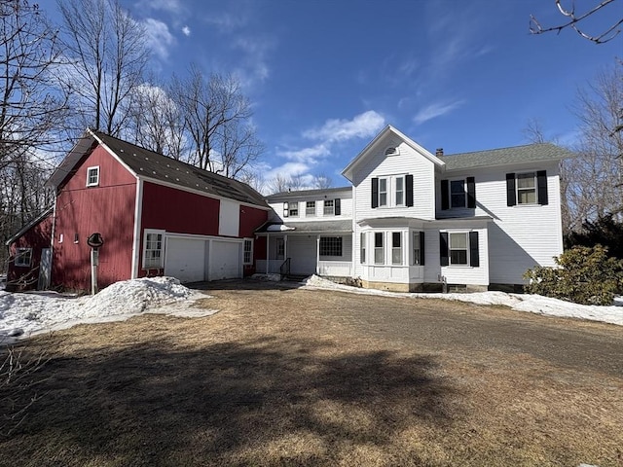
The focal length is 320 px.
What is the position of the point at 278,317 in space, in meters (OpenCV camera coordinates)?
(-0.93, 2.40, 9.09)

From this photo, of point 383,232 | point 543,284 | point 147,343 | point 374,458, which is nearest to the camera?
point 374,458

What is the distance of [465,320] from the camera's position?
929 centimetres

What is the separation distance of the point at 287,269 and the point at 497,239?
12226 millimetres

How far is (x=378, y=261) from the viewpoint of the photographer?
1609 cm

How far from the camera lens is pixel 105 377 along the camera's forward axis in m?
4.95

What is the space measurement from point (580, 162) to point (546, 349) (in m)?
23.7

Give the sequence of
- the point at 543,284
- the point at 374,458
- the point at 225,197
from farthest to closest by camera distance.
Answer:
the point at 225,197
the point at 543,284
the point at 374,458

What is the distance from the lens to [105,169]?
15.3 m

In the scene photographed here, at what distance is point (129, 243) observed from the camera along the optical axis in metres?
14.0

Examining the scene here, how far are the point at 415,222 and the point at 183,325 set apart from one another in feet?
37.4

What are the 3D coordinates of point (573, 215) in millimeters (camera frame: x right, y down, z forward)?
(19967, -1371, 24234)

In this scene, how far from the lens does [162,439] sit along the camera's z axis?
10.4 ft

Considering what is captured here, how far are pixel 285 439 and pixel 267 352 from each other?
9.59 ft

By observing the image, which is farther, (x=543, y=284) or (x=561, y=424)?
(x=543, y=284)

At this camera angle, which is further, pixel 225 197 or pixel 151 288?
pixel 225 197

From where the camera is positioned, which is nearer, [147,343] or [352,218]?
[147,343]

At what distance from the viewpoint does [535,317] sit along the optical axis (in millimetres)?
10234

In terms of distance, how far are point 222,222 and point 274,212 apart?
5.29 metres

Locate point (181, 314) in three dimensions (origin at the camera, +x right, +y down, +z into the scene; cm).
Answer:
(-393, 246, 962)

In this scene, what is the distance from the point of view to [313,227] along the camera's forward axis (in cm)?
2020

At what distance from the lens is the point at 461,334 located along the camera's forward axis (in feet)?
24.6

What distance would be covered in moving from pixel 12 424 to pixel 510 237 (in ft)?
58.5
